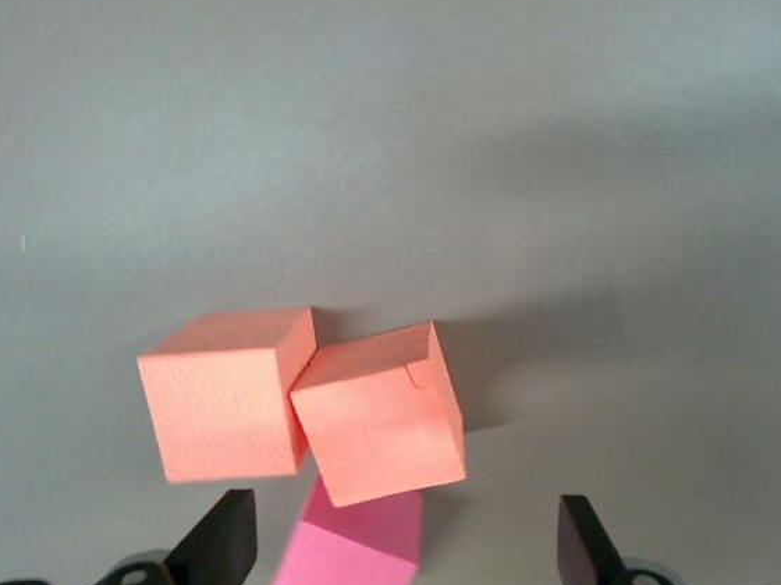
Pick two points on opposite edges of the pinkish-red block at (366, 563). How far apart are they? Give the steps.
Actual size ~ 6.0 cm
Opposite edges: (294, 533), (410, 582)
Apparent size = sqrt((410 - 294)**2 + (582 - 533)**2) = 126 px
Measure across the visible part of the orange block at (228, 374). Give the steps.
Actual size ~ 8.0 cm
Opposite edges: (224, 314), (235, 477)
Apparent size = sqrt((235 - 224)**2 + (477 - 314)**2) = 163 px
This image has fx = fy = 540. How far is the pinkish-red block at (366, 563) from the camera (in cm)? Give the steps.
Distance = focal length * actual size / apparent size = 540 * 6.0 / 126 = 25.7 cm
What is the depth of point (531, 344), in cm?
28.4
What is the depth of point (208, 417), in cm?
23.0
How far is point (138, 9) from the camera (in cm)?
23.9
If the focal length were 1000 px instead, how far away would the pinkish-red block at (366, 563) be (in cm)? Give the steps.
Distance = focal length * actual size / apparent size = 1000 * 6.0 / 126 = 47.6 cm
